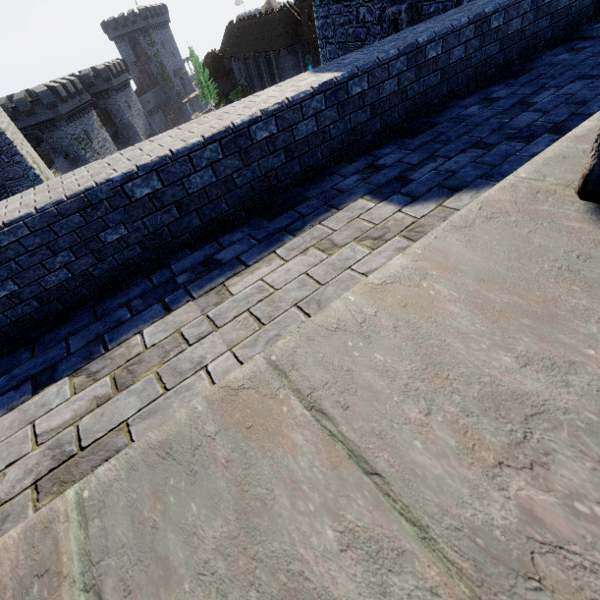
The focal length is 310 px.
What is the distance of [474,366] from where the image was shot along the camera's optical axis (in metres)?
0.82

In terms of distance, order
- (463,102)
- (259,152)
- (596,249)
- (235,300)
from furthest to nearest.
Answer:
(463,102) > (259,152) > (235,300) > (596,249)

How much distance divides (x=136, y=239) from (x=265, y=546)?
11.5 feet

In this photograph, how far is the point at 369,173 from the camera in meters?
4.16

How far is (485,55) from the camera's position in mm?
5324

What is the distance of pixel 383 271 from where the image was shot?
1155 millimetres

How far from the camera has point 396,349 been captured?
0.91 meters

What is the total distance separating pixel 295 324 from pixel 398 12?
10648 millimetres

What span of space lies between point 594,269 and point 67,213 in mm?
3789

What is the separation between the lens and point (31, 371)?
2.83 metres

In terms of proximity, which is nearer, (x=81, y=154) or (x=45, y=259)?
(x=45, y=259)

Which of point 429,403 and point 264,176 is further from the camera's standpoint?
point 264,176

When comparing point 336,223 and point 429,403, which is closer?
point 429,403

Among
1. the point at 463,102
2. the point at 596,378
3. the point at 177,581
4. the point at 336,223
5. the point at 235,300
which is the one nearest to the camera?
the point at 177,581

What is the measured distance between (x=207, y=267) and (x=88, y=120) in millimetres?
56785

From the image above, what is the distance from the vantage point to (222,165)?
3.64 meters

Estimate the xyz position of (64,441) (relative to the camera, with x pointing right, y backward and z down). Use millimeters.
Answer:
(-1677, -2198, 1007)

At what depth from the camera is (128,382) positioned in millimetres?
2494

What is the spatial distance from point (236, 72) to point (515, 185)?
59.9m

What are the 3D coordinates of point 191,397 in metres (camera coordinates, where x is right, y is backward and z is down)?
(-0.78, -2.23, 0.70)

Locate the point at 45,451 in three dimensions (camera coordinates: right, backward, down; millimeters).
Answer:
(-1797, -2180, 1069)

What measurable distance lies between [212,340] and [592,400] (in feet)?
7.62

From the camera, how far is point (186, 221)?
3.69 meters
